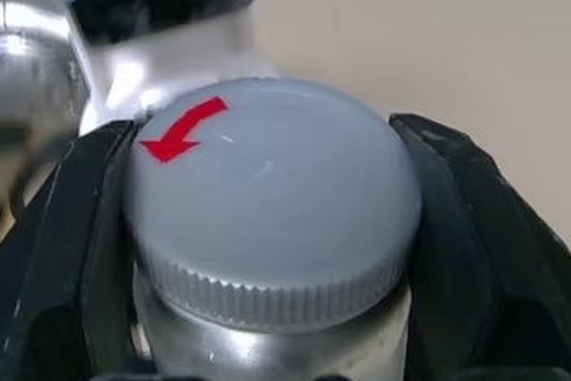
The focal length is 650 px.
The width across the grey cap @ (274, 199) works out to 5cm.
The grey cap @ (274, 199) has a depth from the camera of 10cm.
